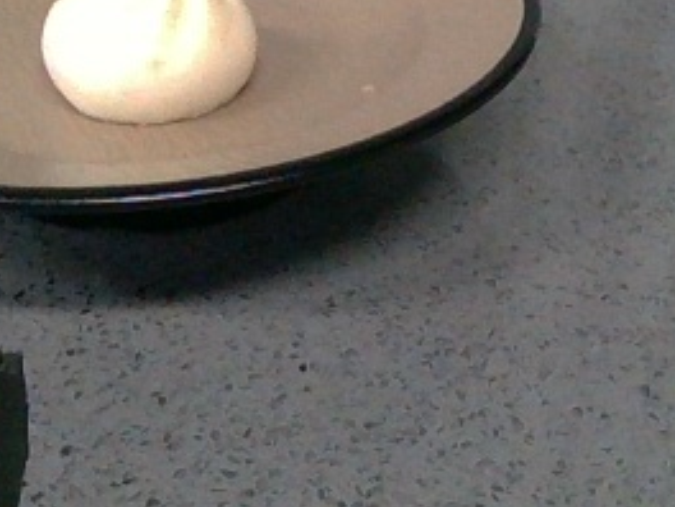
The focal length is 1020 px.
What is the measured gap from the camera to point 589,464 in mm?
209

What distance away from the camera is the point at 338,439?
0.701ft

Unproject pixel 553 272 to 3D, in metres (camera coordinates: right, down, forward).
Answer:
(0.055, 0.004, 0.260)

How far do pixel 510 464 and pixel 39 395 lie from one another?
0.100m

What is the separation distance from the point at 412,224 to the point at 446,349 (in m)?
0.051

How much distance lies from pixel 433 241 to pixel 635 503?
0.092 meters

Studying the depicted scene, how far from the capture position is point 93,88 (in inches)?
10.29

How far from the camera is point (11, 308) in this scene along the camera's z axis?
0.246 m

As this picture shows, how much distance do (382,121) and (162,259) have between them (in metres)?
0.071

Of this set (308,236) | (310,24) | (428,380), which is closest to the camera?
(428,380)

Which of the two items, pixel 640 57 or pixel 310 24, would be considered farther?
pixel 640 57

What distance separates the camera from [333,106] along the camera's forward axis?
28.0 centimetres

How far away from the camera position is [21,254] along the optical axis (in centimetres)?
26.2

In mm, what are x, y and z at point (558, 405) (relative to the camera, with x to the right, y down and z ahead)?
(47, 32, 222)

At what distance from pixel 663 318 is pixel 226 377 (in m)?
0.105

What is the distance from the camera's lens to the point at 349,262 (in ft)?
0.861

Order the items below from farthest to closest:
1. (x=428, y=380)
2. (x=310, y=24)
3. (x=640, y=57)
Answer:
1. (x=640, y=57)
2. (x=310, y=24)
3. (x=428, y=380)

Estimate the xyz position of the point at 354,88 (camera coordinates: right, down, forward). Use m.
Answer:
(0.005, -0.047, 0.286)

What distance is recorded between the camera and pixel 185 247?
0.267 m

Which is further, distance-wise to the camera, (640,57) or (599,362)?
(640,57)

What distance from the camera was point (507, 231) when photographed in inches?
10.80

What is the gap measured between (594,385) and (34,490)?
0.119 metres

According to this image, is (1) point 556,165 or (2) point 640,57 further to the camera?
(2) point 640,57
